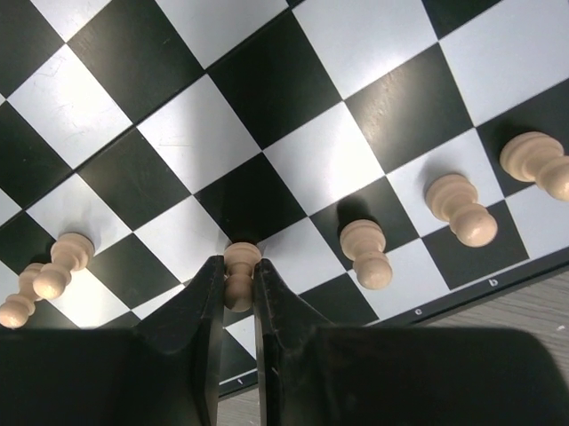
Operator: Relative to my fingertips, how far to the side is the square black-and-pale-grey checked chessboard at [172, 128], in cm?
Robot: left: 2.2cm
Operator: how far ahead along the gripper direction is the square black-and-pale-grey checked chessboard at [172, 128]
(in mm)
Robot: ~27mm
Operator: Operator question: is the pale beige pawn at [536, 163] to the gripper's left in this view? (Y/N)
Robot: N
